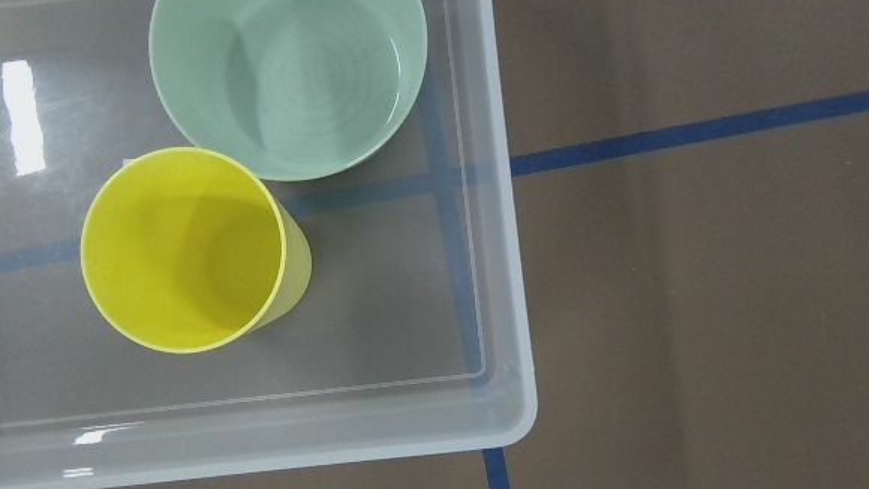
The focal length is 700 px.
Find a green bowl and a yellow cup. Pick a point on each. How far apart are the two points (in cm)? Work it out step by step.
Green bowl: pixel (288, 41), depth ≈ 34.2 cm
Yellow cup: pixel (195, 258), depth ≈ 32.7 cm
Gap across the image ≈ 11.4 cm
Depth gap = 34.2 - 32.7 = 1.5 cm
Distance = √(gap across the image² + depth gap²) = √(11.4² + 1.5²) = 11.5 cm
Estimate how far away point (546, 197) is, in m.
0.342
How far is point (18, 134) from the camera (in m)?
0.340
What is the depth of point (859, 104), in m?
0.344
